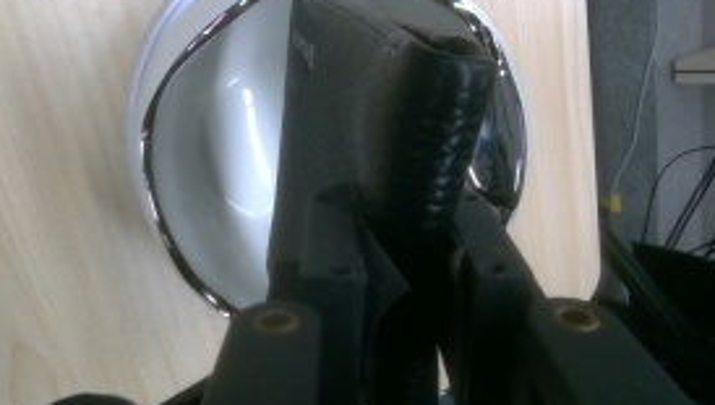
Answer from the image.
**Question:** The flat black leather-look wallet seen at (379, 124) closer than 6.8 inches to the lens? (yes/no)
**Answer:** yes

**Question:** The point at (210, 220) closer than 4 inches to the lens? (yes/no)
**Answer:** no

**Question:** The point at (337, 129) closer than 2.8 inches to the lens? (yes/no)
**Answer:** no

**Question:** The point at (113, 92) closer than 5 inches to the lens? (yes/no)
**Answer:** no

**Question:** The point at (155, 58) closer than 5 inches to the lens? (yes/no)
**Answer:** no

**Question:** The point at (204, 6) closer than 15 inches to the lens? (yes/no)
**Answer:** yes

